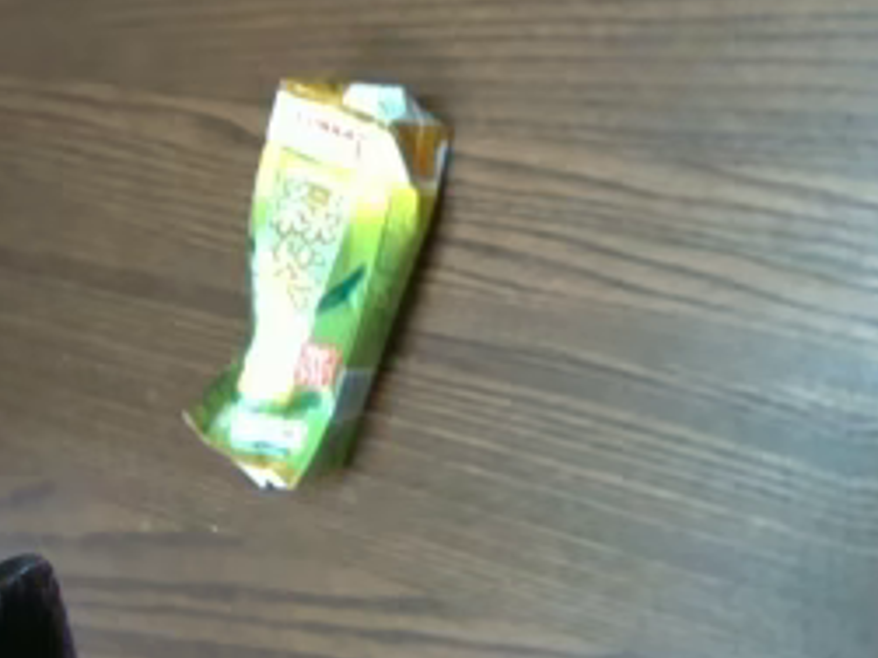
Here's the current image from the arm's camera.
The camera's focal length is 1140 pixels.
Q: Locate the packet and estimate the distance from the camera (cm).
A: <316, 281>, 37.8 cm
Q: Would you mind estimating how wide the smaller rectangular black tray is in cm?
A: The camera can't see the smaller rectangular black tray from here.
